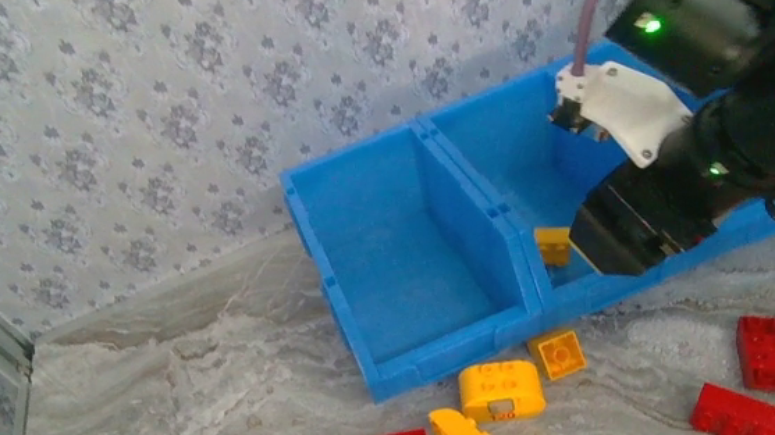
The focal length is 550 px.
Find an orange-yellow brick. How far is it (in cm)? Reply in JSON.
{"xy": [555, 349], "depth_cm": 44.4}
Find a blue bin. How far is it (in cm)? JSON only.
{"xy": [416, 220], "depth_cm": 61.4}
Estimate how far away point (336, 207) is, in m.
0.592
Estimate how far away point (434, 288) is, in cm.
54.3
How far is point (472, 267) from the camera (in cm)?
52.9
